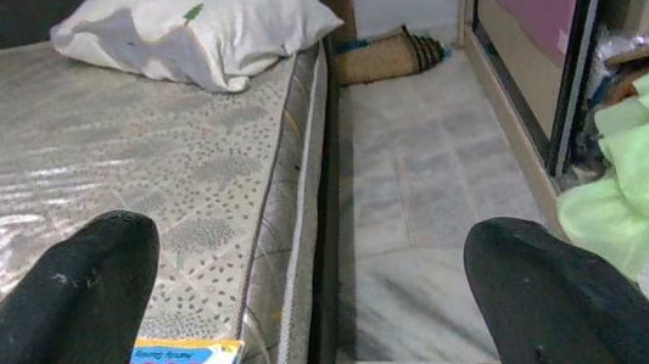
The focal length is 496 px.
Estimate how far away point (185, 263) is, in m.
0.600
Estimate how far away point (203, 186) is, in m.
0.713
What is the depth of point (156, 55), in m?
1.017
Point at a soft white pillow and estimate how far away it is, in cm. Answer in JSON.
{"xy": [194, 26], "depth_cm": 93.3}
